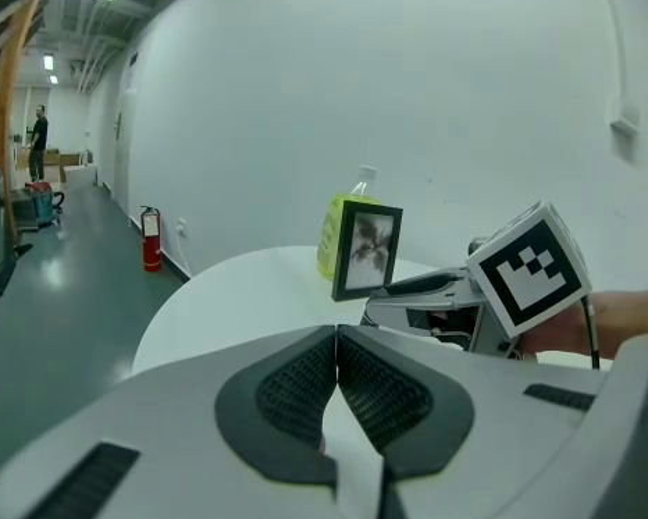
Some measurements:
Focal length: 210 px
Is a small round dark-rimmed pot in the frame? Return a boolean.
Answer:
false
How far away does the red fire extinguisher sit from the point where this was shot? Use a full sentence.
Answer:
The red fire extinguisher is at a depth of 1256 millimetres.
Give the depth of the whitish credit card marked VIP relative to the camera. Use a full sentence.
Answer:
I don't see a whitish credit card marked VIP.
